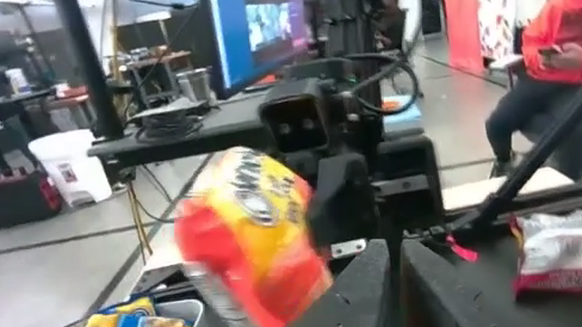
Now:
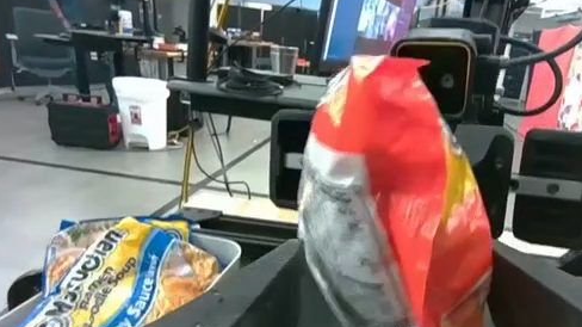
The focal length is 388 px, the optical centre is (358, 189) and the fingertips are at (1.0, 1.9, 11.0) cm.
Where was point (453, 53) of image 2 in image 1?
[304, 103]
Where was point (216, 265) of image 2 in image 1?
[185, 325]
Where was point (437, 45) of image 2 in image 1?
[291, 101]
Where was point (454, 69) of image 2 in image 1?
[310, 115]
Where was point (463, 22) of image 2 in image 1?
[316, 65]
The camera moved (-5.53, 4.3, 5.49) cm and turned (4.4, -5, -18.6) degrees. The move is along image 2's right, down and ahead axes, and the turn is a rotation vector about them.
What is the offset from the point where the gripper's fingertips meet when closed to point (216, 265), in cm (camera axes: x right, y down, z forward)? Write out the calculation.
In image 1: (185, 325)
Lens distortion: small
Without the rotation = (185, 325) rotated by (-4.4, 5, 18.6) degrees = (182, 296)
Disparity in x = 182 - 216 = -34 px
Pixels from centre = 182 - 358 = -176 px
Depth = (focal length * move right - pixels from centre * move ahead) / disparity = (388 * (-5.53) - (-176) * 5.49) / (-34) = (-2145.64 - (-966.24)) / (-34) = -1179.4 / (-34) = 34.7 cm
Right of the camera = (x - centre x) * depth / focal length = (216 - 358) * 34.7 / 388 = -12.7 cm
Down from the camera = (y - centre y) * depth / focal length = (265 - 189) * 34.7 / 388 = 6.8 cm
From the fingertips = (right, down, depth) - fingertips = (-12.7, 6.8, 34.7) - (1.0, 1.9, 11.0) = (-13.7, 4.9, 23.7) cm
Between the fingers? no
